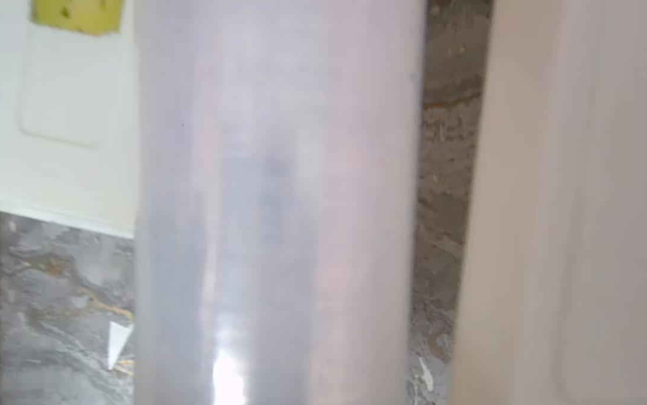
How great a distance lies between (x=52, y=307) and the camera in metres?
0.149

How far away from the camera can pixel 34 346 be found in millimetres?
148

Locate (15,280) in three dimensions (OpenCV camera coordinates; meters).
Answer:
(-0.128, 0.030, 0.148)

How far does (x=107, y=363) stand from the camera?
151mm

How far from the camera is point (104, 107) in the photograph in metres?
0.117

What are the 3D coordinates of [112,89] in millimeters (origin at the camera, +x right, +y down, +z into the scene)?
(-65, -32, 117)

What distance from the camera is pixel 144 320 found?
0.063 meters

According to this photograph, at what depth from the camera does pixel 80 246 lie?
0.151m

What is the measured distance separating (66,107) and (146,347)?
8.9 centimetres

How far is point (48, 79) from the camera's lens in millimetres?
115

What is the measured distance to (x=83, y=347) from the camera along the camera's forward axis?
150mm

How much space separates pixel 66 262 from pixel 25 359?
0.042m

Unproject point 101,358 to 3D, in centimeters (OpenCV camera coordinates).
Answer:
(-9.2, 6.0, 15.1)

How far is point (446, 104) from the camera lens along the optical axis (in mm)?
164
